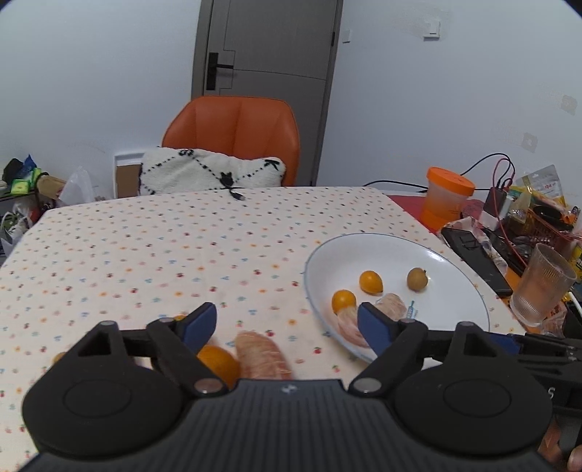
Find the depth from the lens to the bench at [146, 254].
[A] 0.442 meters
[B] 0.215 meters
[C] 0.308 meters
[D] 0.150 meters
[C]
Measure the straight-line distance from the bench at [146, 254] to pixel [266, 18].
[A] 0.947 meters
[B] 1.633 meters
[B]
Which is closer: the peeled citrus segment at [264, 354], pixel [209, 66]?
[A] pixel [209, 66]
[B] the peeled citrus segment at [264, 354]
[B]
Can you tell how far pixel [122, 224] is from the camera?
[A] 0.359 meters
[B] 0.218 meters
[A]
